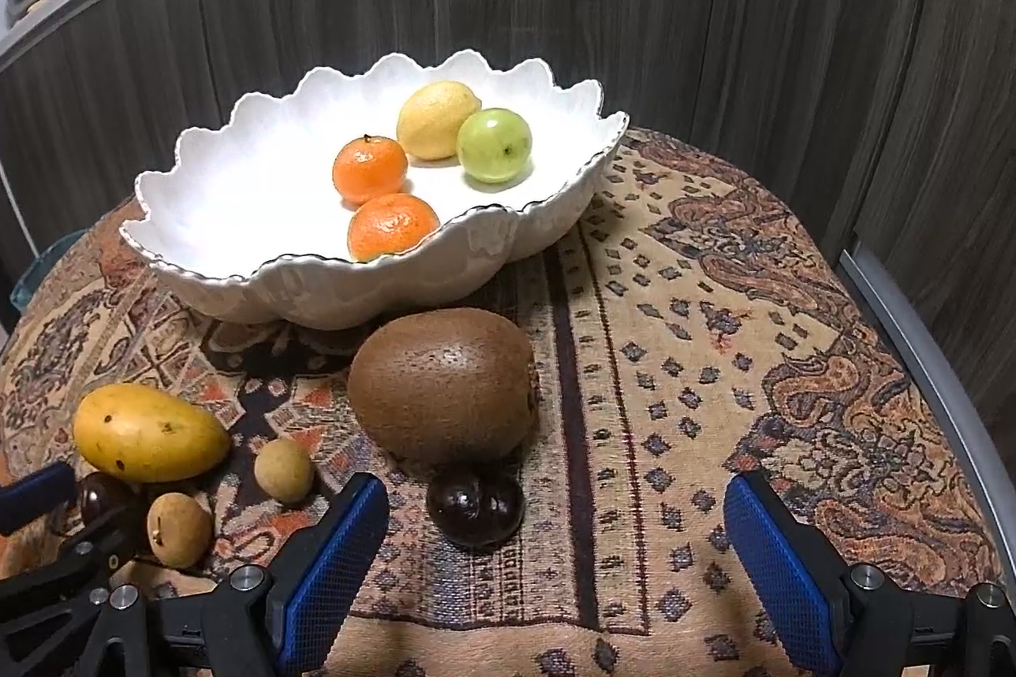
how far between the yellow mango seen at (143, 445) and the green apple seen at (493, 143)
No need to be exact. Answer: roughly 24 cm
